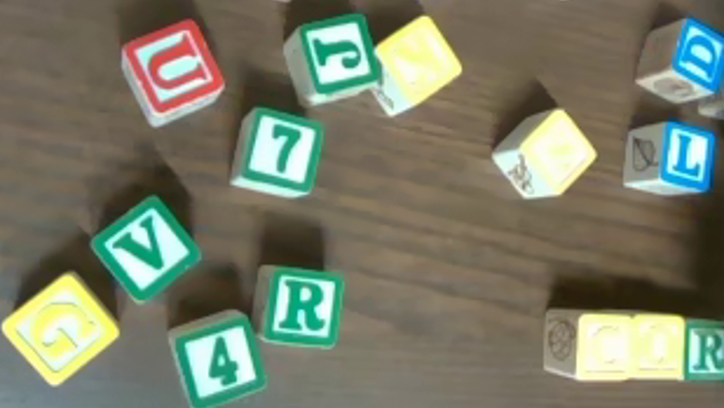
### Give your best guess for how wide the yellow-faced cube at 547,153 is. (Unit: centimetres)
I'd put it at 4 centimetres.

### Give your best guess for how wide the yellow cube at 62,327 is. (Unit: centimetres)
I'd put it at 3 centimetres.

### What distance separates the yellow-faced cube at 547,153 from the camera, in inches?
The depth is 14 inches.

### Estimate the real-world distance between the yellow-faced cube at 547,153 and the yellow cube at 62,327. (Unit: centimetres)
Looks like 21 centimetres.

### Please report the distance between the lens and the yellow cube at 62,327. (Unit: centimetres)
The yellow cube at 62,327 sits about 28 centimetres away.

